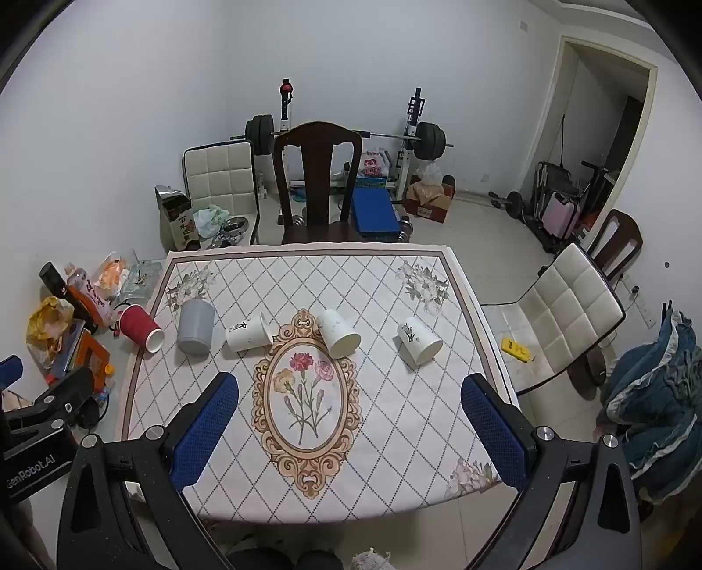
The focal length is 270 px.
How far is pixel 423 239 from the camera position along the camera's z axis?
2031 mm

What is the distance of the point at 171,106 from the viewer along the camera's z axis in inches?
33.51

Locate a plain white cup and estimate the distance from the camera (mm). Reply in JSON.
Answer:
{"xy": [338, 332], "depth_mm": 528}

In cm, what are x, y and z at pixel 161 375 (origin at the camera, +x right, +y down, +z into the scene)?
(-42.3, 17.2, 48.7)

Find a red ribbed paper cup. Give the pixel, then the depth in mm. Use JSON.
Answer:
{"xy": [141, 330], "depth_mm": 481}

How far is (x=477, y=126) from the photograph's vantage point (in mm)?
1975

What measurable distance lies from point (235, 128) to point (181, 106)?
3.089ft

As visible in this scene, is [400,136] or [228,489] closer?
[228,489]

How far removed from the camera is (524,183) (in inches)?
94.52

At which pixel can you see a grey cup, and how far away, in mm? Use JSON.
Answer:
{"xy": [196, 325], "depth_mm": 500}

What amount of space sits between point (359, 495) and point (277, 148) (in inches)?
50.40

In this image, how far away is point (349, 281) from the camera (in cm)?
70.6

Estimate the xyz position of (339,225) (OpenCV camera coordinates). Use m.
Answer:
(-0.049, -0.396, 1.425)

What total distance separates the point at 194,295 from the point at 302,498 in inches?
21.68

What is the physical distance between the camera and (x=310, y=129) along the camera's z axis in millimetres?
1048

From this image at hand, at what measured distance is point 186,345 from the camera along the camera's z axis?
19.15 inches

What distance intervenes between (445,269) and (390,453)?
1.767 feet

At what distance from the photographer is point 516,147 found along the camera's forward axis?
2136mm

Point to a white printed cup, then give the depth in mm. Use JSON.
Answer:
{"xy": [248, 333], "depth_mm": 518}

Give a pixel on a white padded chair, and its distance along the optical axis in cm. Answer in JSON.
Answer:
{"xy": [566, 320], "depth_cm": 83.1}

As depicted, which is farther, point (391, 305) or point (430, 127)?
point (430, 127)

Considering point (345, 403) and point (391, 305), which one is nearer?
point (345, 403)
